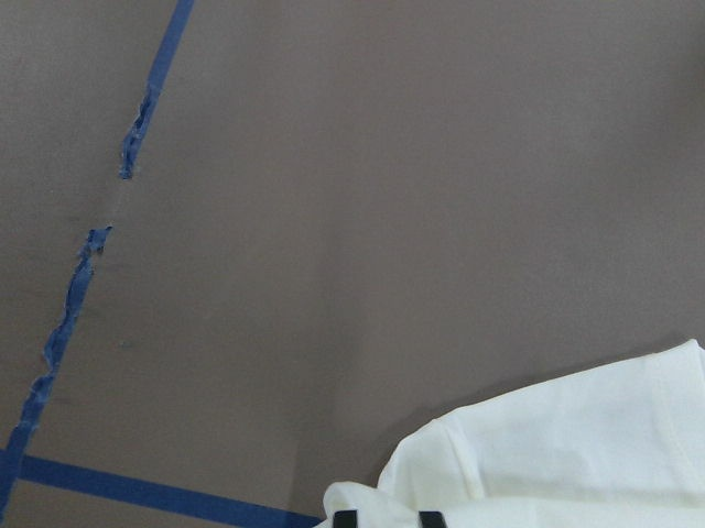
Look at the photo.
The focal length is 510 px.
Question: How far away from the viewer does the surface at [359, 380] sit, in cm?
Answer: Its depth is about 23.8 cm.

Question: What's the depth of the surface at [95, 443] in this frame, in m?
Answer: About 0.226 m from the camera.

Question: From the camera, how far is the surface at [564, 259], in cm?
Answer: Maybe 26.1 cm.

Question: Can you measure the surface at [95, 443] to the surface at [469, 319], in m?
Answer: Roughly 0.180 m in a straight line.

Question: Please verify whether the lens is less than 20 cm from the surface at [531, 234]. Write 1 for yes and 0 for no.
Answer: 0

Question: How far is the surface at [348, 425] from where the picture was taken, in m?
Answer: The surface at [348, 425] sits about 0.232 m away.

